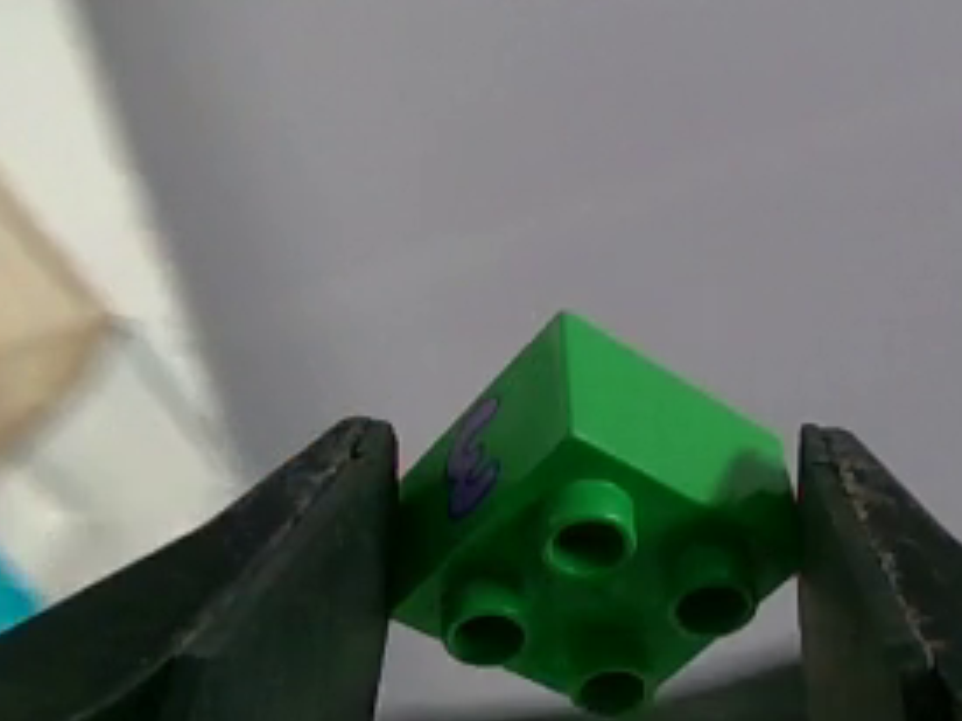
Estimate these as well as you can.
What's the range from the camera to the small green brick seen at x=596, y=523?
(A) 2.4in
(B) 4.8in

(B) 4.8in

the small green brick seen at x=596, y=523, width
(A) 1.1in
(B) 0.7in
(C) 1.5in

(C) 1.5in

